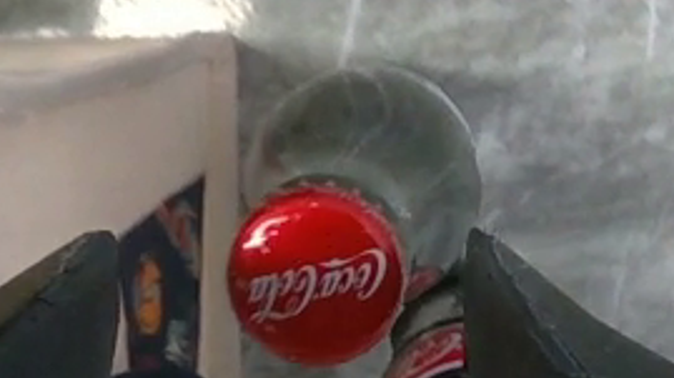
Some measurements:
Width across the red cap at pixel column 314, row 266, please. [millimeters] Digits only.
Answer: 26
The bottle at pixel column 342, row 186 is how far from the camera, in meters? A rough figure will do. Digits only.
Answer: 0.15
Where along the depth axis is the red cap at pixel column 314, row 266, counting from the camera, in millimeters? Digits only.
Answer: 144
